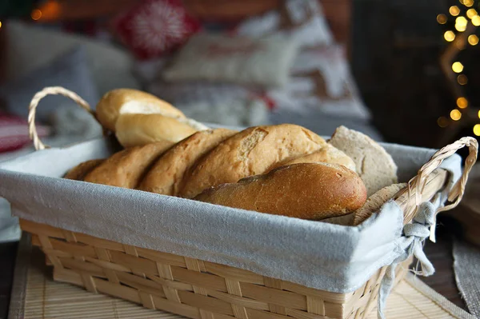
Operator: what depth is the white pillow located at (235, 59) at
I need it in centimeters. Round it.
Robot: About 228cm
